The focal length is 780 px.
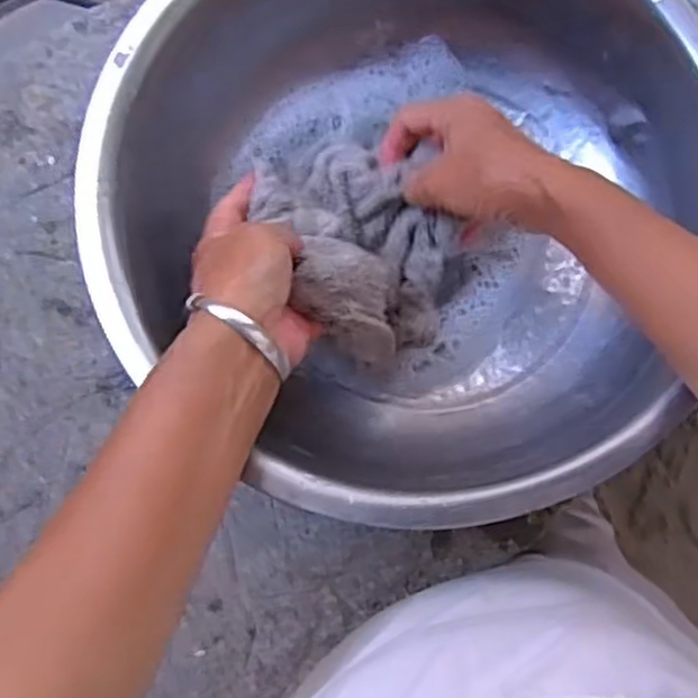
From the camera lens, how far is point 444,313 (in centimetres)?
50.4

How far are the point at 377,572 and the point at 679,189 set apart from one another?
30.1 cm

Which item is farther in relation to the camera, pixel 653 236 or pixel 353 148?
pixel 353 148

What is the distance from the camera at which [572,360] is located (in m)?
0.485

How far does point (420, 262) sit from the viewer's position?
0.482 meters

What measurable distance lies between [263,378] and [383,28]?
0.284m

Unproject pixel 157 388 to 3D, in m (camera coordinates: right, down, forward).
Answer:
(-0.080, 0.016, 0.350)

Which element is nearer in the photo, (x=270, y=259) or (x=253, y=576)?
(x=270, y=259)

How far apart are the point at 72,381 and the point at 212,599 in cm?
16.4

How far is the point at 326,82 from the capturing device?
0.526m

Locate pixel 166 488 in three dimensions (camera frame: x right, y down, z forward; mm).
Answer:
(-74, 57, 338)

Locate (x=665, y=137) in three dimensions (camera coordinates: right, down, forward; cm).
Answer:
(19.7, -13.2, 45.8)

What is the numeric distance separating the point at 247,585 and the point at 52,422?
16.0 centimetres

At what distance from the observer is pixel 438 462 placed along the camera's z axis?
44.8 centimetres

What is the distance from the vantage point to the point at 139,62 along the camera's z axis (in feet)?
1.439

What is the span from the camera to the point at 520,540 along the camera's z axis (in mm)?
481

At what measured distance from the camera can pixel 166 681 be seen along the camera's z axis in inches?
19.32

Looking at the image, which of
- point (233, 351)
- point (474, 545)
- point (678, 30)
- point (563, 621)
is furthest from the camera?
point (474, 545)

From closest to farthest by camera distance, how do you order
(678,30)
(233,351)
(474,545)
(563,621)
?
(563,621), (233,351), (678,30), (474,545)

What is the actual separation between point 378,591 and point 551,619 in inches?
7.27

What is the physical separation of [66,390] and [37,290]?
7.0 cm

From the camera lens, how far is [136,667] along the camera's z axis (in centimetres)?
32.5

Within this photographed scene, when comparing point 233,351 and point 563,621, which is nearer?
point 563,621
